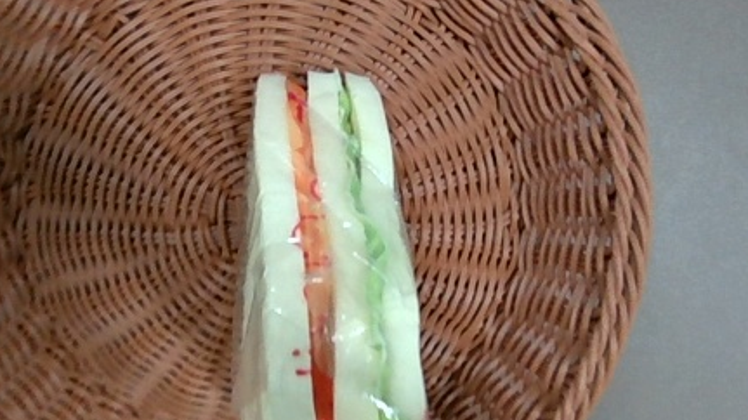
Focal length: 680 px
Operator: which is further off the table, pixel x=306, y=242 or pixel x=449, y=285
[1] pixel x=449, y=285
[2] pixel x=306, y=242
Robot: 2
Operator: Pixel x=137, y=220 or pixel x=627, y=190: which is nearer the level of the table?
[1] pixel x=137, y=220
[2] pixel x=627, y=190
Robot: 1
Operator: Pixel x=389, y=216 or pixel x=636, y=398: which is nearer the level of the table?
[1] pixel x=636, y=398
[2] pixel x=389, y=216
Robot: 1
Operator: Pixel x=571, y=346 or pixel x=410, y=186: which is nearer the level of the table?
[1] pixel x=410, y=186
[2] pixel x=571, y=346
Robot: 1
